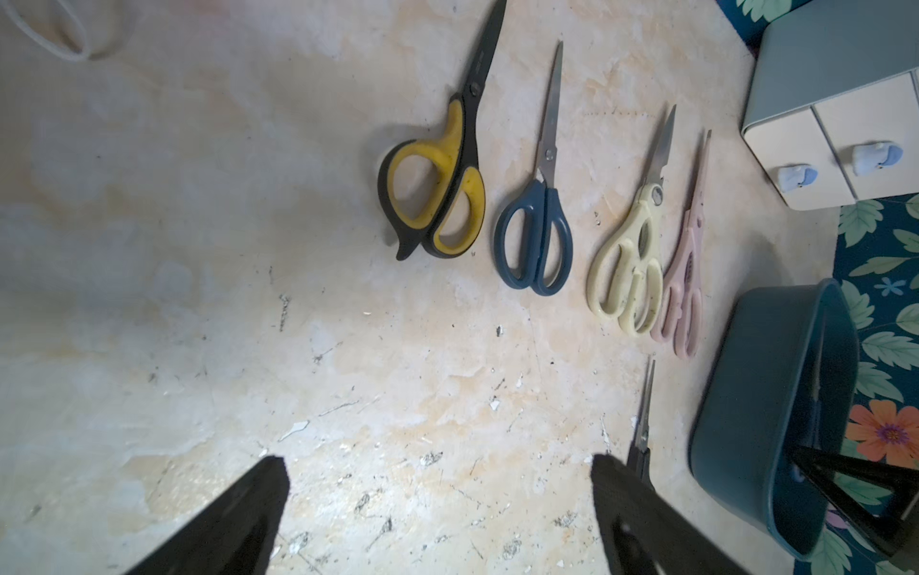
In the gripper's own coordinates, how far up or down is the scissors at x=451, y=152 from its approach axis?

up by 71 mm

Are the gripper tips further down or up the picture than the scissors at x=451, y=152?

down

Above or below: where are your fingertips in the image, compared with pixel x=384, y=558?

above

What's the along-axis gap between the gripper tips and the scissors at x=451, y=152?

131 mm

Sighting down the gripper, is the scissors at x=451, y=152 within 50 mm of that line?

no

